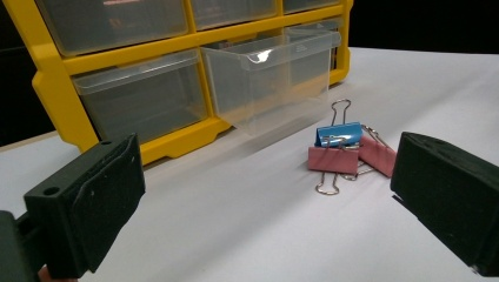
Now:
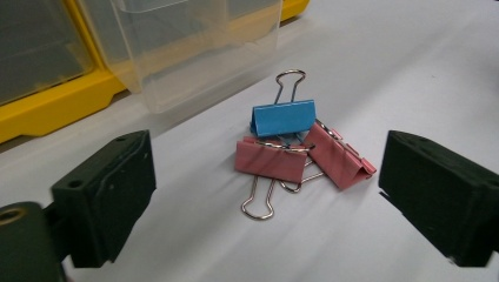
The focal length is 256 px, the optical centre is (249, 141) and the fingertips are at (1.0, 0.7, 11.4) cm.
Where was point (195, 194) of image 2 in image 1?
[280, 185]
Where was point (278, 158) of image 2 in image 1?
[338, 156]
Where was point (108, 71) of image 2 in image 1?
[217, 117]
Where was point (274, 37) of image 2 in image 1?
[325, 95]
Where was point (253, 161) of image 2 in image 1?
[320, 160]
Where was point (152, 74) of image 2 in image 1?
[254, 115]
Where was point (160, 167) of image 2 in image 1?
[252, 172]
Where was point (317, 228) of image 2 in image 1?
[372, 199]
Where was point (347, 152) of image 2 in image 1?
[388, 148]
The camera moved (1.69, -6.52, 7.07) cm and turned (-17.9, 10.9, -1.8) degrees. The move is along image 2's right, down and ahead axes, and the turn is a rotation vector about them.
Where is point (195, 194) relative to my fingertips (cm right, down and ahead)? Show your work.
Match in image 1: (280, 185)
Lens distortion: small
Without the rotation = (280, 185) rotated by (17.9, -10.9, 1.8) degrees = (231, 104)
Parallax in y = 104 - 194 = -90 px
Pixels from centre = 104 - 141 = -37 px
Depth = (focal length * move down - pixels from centre * move ahead) / parallax = (256 * (-6.52) - (-37) * 7.07) / (-90) = (-1669.12 - (-261.59)) / (-90) = -1407.53 / (-90) = 15.6 cm
Right of the camera = (x - centre x) * depth / focal length = (195 - 249) * 15.6 / 256 = -3.3 cm
Down from the camera = (y - centre y) * depth / focal length = (194 - 141) * 15.6 / 256 = 3.2 cm
From the fingertips = (right, down, depth) - fingertips = (-3.3, 3.2, 15.6) - (1.0, 0.7, 11.4) = (-4.3, 2.5, 4.2) cm
Is that point where the fingertips would close? no
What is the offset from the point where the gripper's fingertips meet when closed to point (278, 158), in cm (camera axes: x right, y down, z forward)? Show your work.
Match in image 1: (338, 156)
Lens distortion: small
Without the rotation = (338, 156) rotated by (17.9, -10.9, 1.8) degrees = (288, 78)
Parallax in y = 78 - 158 = -80 px
Pixels from centre = 78 - 141 = -63 px
Depth = (focal length * move down - pixels from centre * move ahead) / parallax = (256 * (-6.52) - (-63) * 7.07) / (-80) = (-1669.12 - (-445.41)) / (-80) = -1223.71 / (-80) = 15.3 cm
Right of the camera = (x - centre x) * depth / focal length = (278 - 249) * 15.3 / 256 = 1.7 cm
Down from the camera = (y - centre y) * depth / focal length = (158 - 141) * 15.3 / 256 = 1.0 cm
From the fingertips = (right, down, depth) - fingertips = (1.7, 1.0, 15.3) - (1.0, 0.7, 11.4) = (0.7, 0.3, 3.9) cm
Is that point where the fingertips would close? no
